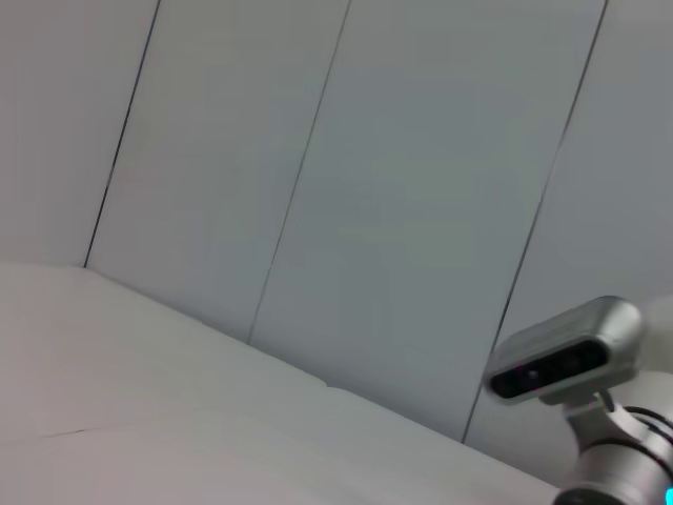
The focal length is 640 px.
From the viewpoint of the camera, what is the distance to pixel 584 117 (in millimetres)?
894

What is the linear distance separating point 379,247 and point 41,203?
2.001 feet

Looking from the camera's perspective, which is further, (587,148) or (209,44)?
(209,44)

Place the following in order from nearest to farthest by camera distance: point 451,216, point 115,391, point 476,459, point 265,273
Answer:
point 115,391, point 476,459, point 451,216, point 265,273

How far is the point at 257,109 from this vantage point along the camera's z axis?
113.6cm

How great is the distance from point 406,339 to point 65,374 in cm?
49.5

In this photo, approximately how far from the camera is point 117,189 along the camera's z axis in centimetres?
125.5

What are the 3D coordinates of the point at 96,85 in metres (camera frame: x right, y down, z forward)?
(-0.424, -0.312, 1.174)

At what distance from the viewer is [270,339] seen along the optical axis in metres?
1.092

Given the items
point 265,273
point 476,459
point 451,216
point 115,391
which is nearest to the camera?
point 115,391

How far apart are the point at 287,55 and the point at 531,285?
56.9cm

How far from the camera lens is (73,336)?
0.831m

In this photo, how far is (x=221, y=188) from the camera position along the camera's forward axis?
1158 millimetres

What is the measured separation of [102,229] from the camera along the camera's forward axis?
1.263m

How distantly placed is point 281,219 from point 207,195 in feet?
0.538

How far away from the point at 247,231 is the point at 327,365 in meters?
0.276

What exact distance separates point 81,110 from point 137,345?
0.513 metres

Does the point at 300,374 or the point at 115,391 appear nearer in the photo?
the point at 115,391

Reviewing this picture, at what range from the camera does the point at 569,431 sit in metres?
0.872

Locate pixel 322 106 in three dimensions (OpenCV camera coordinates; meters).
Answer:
(-0.012, -0.253, 1.080)

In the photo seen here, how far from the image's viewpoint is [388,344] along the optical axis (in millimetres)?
996

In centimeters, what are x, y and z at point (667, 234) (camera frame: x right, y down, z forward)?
(43.6, -3.0, 83.7)

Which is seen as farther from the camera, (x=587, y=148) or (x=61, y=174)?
(x=61, y=174)
